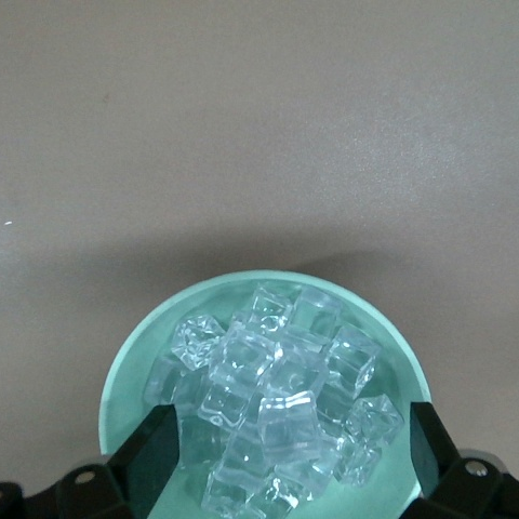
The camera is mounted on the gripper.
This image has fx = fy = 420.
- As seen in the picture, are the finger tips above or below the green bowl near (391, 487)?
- The finger tips appear above the green bowl near (391, 487) in the picture.
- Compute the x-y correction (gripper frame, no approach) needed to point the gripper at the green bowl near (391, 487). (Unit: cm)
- It's 4.2 cm to the right and 4.1 cm down.
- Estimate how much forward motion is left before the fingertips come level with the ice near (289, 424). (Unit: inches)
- Looks like 1.1 in.
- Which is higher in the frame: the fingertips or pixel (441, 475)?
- In the frame, the fingertips appear higher than pixel (441, 475).
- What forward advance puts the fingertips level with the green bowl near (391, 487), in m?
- The green bowl near (391, 487): 0.014 m.
